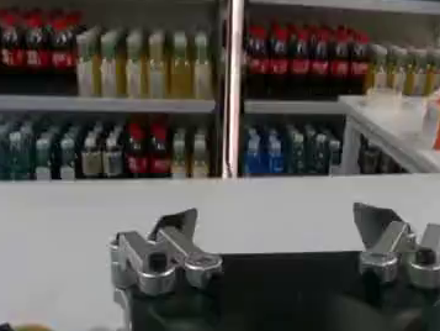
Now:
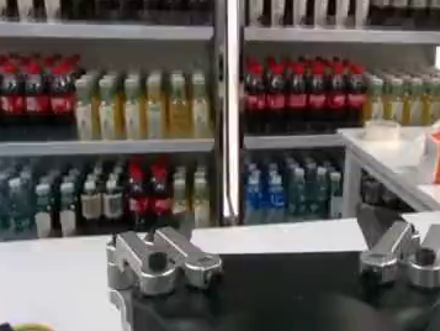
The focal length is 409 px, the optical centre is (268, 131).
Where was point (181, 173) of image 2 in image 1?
[181, 134]
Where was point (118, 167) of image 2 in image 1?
[119, 126]
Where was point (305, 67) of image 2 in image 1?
[309, 33]
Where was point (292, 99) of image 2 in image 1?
[295, 64]
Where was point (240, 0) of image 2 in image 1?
out of view
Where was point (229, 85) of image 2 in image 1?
[232, 48]
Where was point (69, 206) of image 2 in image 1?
[69, 163]
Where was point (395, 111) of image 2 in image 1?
[397, 81]
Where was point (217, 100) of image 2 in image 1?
[219, 64]
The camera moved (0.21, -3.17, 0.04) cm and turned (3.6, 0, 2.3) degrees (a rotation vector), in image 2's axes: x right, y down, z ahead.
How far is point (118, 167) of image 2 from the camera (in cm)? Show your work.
In image 1: (119, 126)
Lens distortion: small
With the camera's turn undone = (119, 126) rotated by (-3.6, 0, -2.3) degrees = (119, 158)
Shift in y = 158 - 167 = -9 px, too small to triangulate
Depth ≈ 148.1 cm
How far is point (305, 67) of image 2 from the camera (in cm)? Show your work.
In image 1: (309, 33)
Lens distortion: small
With the camera's turn undone = (309, 33) rotated by (-3.6, 0, -2.3) degrees = (305, 58)
Shift in y = 58 - 67 = -9 px, too small to triangulate
Depth ≈ 145.4 cm
